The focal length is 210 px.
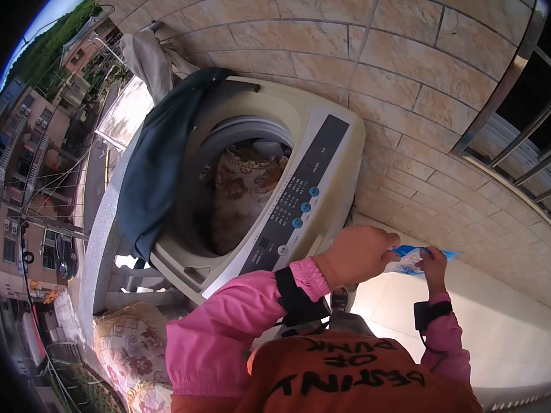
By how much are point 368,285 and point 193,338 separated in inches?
46.17

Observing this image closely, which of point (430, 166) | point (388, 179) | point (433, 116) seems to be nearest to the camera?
point (433, 116)

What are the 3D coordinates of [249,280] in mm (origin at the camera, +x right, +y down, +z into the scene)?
(-36, 98, 270)

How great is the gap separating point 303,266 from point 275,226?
130 mm

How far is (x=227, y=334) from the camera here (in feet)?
0.737

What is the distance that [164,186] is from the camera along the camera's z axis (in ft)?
1.499

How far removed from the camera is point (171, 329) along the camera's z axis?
20.5 cm

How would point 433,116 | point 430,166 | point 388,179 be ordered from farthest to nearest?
point 388,179
point 430,166
point 433,116

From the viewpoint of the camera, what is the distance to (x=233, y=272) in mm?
380

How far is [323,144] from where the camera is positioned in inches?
16.00

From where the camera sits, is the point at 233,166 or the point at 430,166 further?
the point at 233,166

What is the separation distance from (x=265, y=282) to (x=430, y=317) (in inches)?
16.13

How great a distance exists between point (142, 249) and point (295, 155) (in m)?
0.424

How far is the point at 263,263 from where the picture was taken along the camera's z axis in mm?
378

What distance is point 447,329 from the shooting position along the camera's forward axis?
28.0 cm

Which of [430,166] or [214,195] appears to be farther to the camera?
[214,195]

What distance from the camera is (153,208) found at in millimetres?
450

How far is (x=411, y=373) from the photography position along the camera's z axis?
17.4 cm

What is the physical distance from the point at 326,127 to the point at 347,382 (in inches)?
17.59

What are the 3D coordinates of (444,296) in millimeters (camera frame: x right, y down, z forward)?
(394, 217, 347)

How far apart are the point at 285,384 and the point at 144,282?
1229 millimetres

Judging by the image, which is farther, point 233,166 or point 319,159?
point 233,166

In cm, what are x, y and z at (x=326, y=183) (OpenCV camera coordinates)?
(9.7, -4.4, 39.5)
